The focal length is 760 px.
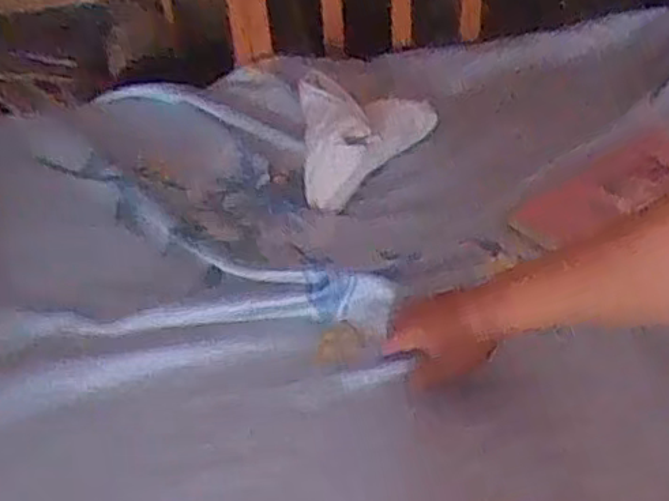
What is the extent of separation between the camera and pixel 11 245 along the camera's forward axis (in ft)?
2.717

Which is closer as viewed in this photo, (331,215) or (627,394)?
(627,394)

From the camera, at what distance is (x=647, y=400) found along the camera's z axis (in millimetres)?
628

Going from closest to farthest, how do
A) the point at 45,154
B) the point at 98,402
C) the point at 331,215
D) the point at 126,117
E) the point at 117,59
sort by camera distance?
the point at 98,402 < the point at 331,215 < the point at 45,154 < the point at 126,117 < the point at 117,59

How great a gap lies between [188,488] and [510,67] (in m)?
0.696

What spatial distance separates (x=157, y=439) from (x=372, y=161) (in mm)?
398

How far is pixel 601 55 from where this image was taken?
1.018 meters

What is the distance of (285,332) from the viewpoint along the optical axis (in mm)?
724

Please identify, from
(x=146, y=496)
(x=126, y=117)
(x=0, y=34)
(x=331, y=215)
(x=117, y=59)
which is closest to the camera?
(x=146, y=496)

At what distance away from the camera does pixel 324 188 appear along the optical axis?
858 millimetres

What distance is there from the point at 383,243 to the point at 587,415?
29.4cm

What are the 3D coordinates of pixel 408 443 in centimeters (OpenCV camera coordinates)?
(6.0, 15.8, 62.6)

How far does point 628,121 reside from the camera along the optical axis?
939mm

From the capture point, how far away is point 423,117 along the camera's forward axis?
37.89 inches

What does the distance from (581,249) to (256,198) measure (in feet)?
1.475

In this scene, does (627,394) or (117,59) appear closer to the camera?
(627,394)

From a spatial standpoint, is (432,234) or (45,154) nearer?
(432,234)

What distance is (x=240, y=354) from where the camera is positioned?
27.95 inches

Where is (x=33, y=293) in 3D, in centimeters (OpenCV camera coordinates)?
(-31.9, 4.5, 80.9)

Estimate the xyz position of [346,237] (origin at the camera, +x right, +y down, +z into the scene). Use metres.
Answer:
(0.013, -0.014, 0.825)

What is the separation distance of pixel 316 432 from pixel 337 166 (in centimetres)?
32.3

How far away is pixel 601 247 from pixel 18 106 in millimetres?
1387

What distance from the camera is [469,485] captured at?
61.3cm
